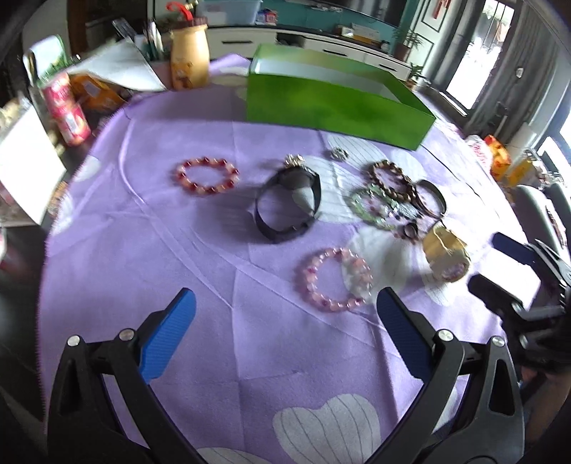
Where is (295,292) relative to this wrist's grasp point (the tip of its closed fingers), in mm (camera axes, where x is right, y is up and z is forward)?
(8, -15, 30)

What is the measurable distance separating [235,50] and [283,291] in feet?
6.108

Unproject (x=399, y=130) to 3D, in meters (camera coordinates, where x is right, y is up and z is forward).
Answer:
(0.168, 0.140, 0.270)

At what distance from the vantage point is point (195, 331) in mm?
132

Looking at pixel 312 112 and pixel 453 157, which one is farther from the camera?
pixel 453 157

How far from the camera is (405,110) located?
0.780 feet

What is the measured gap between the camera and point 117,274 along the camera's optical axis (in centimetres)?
13.9

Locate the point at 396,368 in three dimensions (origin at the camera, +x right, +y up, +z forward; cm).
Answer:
(9.0, -11.5, 13.4)

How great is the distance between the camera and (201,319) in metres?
0.138

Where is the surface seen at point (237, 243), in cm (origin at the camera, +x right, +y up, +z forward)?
(-3.9, -1.4, 17.4)

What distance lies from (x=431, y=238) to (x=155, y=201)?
10.57 inches

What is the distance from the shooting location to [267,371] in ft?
0.412

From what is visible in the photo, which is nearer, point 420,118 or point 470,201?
point 420,118

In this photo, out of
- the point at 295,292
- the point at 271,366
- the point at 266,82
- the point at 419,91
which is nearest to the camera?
the point at 271,366

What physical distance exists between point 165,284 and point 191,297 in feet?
0.195

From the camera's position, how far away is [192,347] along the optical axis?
0.411ft

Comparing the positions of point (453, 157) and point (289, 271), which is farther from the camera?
point (453, 157)

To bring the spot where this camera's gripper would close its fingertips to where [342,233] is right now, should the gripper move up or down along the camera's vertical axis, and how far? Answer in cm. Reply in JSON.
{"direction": "up", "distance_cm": 2.8}

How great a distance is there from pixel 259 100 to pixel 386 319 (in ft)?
0.852

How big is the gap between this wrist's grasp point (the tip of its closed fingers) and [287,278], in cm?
3.5

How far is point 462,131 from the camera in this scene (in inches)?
65.97

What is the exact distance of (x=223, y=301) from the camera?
0.148 meters

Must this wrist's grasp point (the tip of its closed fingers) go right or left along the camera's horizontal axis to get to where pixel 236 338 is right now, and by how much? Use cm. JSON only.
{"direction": "left", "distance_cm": 3.4}

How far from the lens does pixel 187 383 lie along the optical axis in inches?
4.33

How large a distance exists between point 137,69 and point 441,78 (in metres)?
3.295

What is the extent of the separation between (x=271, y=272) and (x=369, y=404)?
0.442 feet

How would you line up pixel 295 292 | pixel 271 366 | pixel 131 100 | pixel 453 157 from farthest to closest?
pixel 453 157 > pixel 131 100 > pixel 295 292 > pixel 271 366
